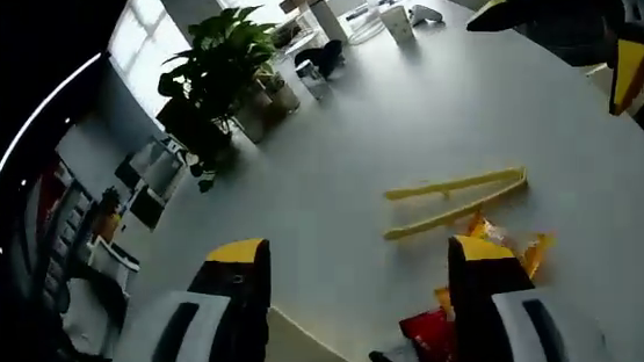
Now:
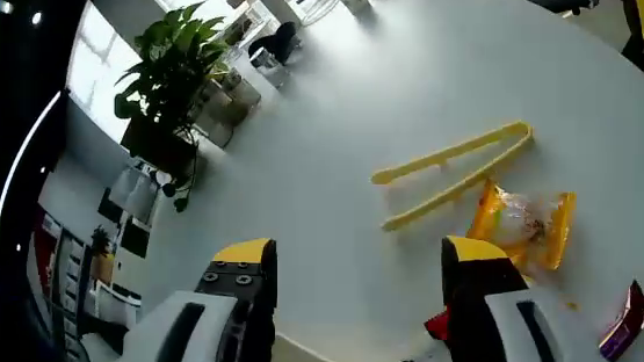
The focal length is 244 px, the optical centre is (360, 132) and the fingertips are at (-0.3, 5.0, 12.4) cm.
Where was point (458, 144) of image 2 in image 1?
[463, 178]
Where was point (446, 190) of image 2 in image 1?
[444, 214]
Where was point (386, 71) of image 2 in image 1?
[418, 102]
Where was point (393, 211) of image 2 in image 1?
[395, 224]
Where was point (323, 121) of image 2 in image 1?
[352, 137]
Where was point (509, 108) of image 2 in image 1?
[515, 152]
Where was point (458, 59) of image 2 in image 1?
[480, 102]
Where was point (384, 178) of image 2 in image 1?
[394, 196]
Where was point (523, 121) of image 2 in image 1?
[522, 166]
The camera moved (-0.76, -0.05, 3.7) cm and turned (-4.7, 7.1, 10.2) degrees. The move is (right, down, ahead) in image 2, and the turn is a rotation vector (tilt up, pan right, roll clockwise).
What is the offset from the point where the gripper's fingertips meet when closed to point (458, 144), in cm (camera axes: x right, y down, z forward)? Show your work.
Match in image 1: (463, 178)
Lens distortion: too large to triangulate
Estimated depth ≈ 18.9 cm
Right of the camera ≈ 8.0 cm
Down from the camera ≈ 0.9 cm
From the fingertips = (right, down, depth) - fingertips = (8.0, 0.9, 18.9) - (-0.3, 5.0, 12.4) = (8.3, -4.1, 6.5) cm
Between the fingers? no
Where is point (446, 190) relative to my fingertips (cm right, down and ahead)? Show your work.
Match in image 1: (444, 214)
Lens distortion: too large to triangulate
Estimated depth ≈ 16.9 cm
Right of the camera ≈ 6.3 cm
Down from the camera ≈ 4.3 cm
From the fingertips = (right, down, depth) - fingertips = (6.3, 4.3, 16.9) - (-0.3, 5.0, 12.4) = (6.6, -0.7, 4.5) cm
Between the fingers? no
